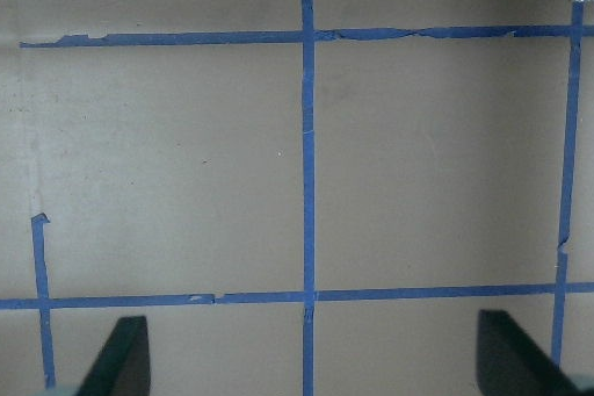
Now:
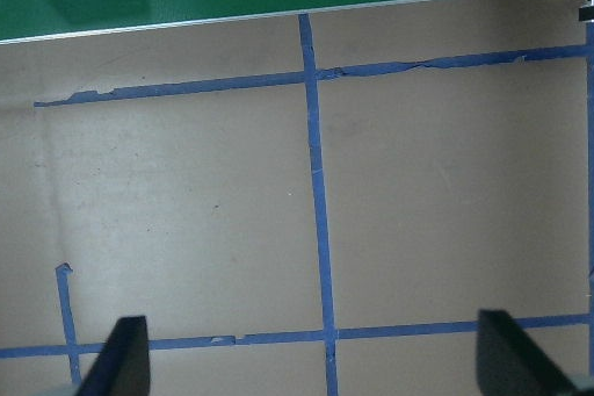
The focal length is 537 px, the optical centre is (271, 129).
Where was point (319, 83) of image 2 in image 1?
[316, 43]
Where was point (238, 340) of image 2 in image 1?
[217, 299]
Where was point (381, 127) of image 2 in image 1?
[373, 91]
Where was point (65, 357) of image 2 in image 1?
[36, 311]
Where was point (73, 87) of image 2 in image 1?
[63, 29]
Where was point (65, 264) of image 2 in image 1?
[42, 214]
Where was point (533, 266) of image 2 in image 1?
[507, 235]
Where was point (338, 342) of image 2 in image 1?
[317, 303]
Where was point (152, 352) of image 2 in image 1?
[128, 308]
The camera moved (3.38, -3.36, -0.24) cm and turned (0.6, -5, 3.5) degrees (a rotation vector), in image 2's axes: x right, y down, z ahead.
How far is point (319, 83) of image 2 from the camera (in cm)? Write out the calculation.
Match in image 1: (316, 43)
Lens distortion: small
Without the rotation = (316, 43) rotated by (-0.6, 5, -3.5) degrees = (358, 44)
Disparity in x = 358 − 319 = 39 px
Pixels from centre = 358 − 271 = 87 px
Depth = (focal length × move right − pixels from centre × move ahead) / disparity = (537 × 3.38 − 87 × (-0.24)) / 39 = (1815.06 − (-20.88)) / 39 = 1835.94 / 39 = 47.1 cm
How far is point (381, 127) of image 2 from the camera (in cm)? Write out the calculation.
Match in image 1: (373, 91)
Lens distortion: small
Without the rotation = (373, 91) rotated by (-0.6, 5, -3.5) degrees = (420, 88)
Disparity in x = 420 − 381 = 39 px
Pixels from centre = 420 − 271 = 149 px
Depth = (focal length × move right − pixels from centre × move ahead) / disparity = (537 × 3.38 − 149 × (-0.24)) / 39 = (1815.06 − (-35.76)) / 39 = 1850.82 / 39 = 47.5 cm
